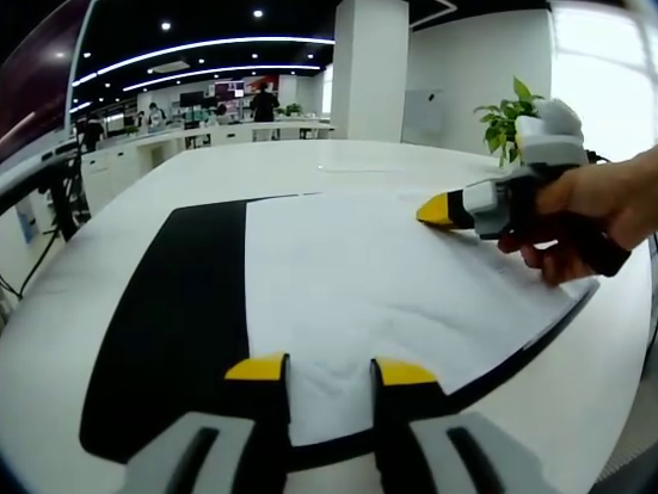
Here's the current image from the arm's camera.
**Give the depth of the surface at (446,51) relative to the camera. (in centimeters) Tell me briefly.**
The distance from the camera to the surface at (446,51) is 239.9 centimeters.

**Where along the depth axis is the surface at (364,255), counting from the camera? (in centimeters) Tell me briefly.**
In this image, the depth of the surface at (364,255) is roughly 20.9 centimeters.

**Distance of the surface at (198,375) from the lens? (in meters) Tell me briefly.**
The camera sees the surface at (198,375) at a depth of 0.108 meters.

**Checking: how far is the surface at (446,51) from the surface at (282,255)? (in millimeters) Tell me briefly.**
The real-world distance between the surface at (446,51) and the surface at (282,255) is approximately 3847 millimeters.

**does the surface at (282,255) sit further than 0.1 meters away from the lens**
yes

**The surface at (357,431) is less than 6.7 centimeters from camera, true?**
no

